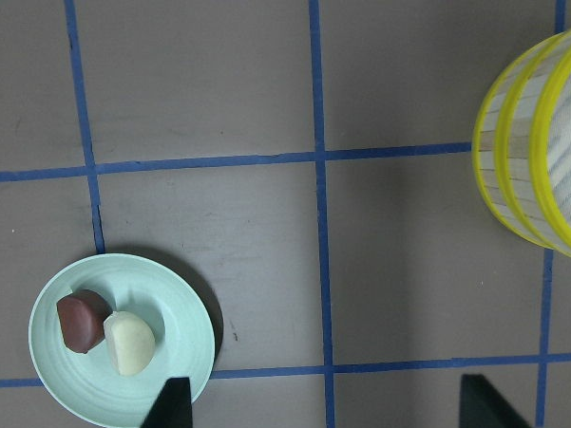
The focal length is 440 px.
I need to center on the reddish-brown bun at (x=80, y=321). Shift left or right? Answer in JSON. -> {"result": "left"}
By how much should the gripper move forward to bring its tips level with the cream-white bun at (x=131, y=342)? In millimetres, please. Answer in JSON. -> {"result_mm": 280}
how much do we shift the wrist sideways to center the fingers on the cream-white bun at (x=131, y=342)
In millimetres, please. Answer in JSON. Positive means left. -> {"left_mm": 173}
